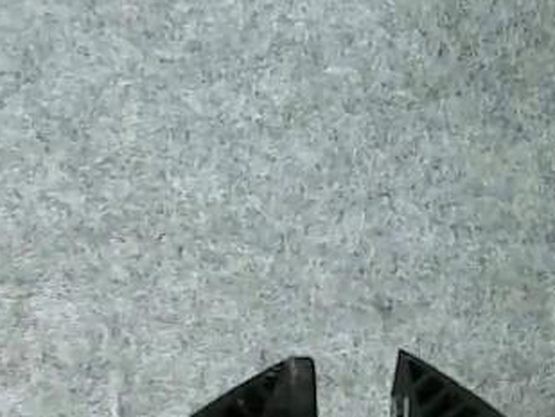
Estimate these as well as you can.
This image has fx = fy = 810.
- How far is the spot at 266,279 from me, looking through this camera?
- 21.8cm
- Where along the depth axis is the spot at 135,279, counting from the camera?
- 22.0cm
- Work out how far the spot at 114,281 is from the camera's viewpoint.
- 22.1cm
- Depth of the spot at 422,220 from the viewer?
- 21.5cm
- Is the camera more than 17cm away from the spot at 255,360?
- Yes
